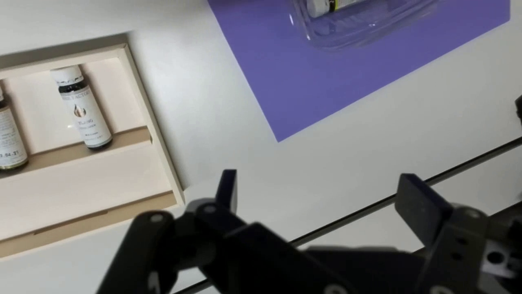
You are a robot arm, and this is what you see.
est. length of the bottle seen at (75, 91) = 8.0 centimetres.
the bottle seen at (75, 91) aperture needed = 2.5 centimetres.
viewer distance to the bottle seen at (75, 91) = 26.8 centimetres.
